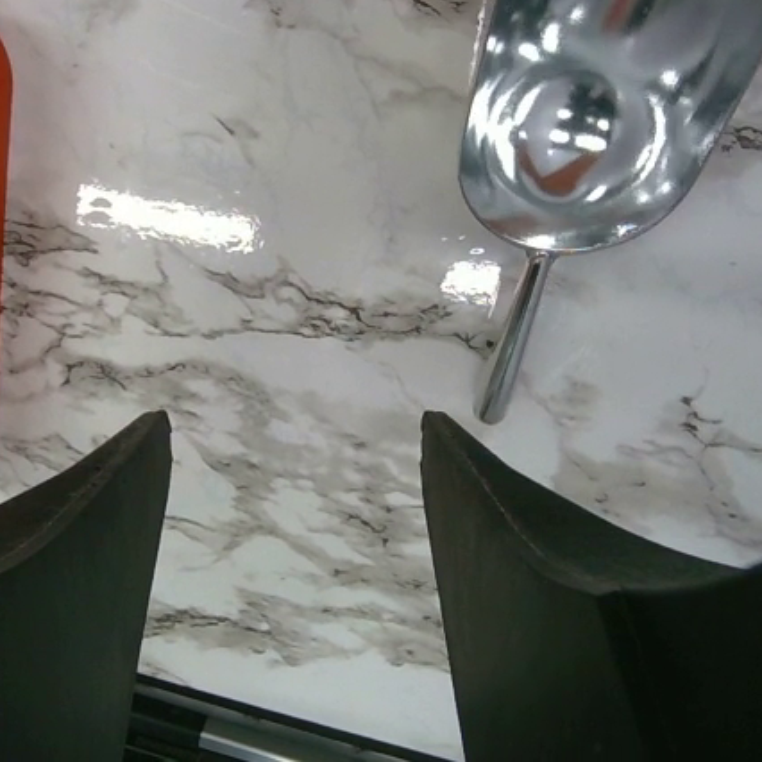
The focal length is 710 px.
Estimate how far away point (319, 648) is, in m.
0.30
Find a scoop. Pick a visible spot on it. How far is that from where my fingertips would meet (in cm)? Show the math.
Where the fingertips would meet: at (294, 429), depth ≈ 14.9 cm
Scoop: at (634, 15), depth ≈ 16.1 cm
Ahead = object depth - fingertip depth = 16.1 - 14.9 = 1.2 cm
Right of the fingertips ≈ 7.8 cm
Down from the fingertips ≈ -9.4 cm
Straight-line distance = sqrt(ahead^2 + right^2 + down^2) = sqrt(1.2^2 + 7.8^2 + (-9.4)^2) = 12.3 cm
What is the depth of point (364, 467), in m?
0.26
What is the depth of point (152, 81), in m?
0.22
